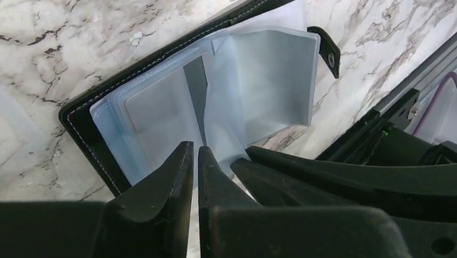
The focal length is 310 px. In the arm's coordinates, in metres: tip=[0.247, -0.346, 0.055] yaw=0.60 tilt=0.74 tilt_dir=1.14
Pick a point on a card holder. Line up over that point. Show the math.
Card holder: at (110, 120)
Where the gripper would land: (159, 126)
Gap right in the image: about -0.025 m
Gap up in the image: about 0.012 m
Image right, in the arm's axes = (cos(yaw), sin(yaw)) = (cos(0.60), sin(0.60)) = (0.825, 0.565)
Image up, in the arm's axes = (-sin(yaw), cos(yaw)) = (-0.565, 0.825)
Move = gap right * image right + gap up * image up = -0.025 * (0.825, 0.565) + 0.012 * (-0.565, 0.825) = (-0.027, -0.004) m
Goal = tip + move = (0.247, -0.346) + (-0.027, -0.004) = (0.220, -0.350) m
Length of the move = sqrt((-0.027)^2 + (-0.004)^2) = 0.027 m
Lined up before moving (within 0.02 m)? 0.027 >= 0.02, so no
